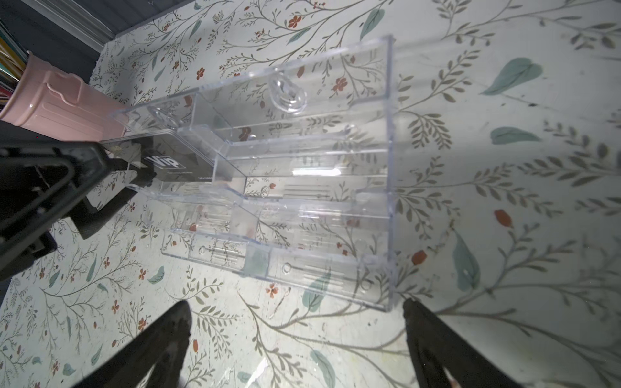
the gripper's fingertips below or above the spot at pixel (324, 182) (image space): below
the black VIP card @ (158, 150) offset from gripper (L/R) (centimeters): 9.5 to the left
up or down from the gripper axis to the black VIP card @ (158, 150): up
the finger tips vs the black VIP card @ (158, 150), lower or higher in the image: lower
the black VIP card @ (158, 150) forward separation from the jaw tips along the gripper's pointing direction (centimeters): 7.5
